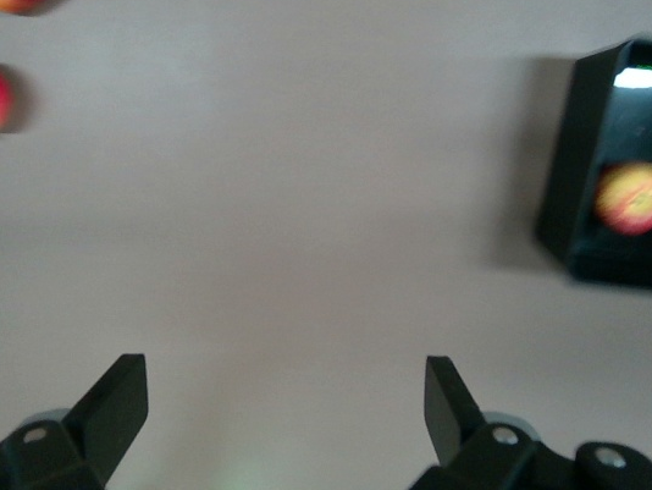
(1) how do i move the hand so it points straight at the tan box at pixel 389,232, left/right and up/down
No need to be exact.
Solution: I can't see the tan box here.
